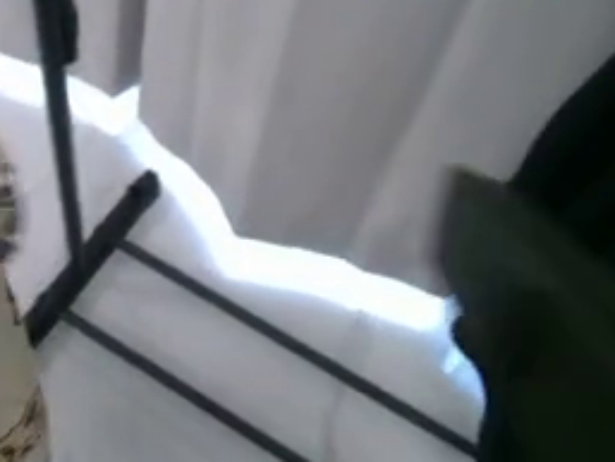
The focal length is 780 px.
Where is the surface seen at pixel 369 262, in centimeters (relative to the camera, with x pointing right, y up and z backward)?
(8.2, -4.3, -113.7)

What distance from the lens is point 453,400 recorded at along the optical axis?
3.673ft

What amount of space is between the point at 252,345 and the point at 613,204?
0.61 m

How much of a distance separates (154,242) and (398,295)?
1.182ft

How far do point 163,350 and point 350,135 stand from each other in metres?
0.39

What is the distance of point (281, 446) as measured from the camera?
104.6 centimetres

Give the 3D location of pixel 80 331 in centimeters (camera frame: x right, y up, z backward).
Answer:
(-31.8, -14.2, -105.7)

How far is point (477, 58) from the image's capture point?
0.85m

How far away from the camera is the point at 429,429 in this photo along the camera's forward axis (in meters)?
1.10

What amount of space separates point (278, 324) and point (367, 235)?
0.572 ft

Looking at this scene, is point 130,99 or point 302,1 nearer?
point 302,1

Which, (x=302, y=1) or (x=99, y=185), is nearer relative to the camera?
(x=302, y=1)

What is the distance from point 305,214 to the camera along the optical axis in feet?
3.69

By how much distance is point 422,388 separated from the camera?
1.12m

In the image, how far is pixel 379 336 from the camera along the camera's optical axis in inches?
44.75

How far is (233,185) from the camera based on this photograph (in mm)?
1152

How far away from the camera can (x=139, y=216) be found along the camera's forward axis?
45.76 inches

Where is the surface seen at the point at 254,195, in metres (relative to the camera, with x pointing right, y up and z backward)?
(-0.078, 0.053, -1.139)

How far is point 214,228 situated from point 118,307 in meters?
0.19

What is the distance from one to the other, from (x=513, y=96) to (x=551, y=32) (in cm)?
8.5

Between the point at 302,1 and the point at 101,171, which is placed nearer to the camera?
the point at 302,1
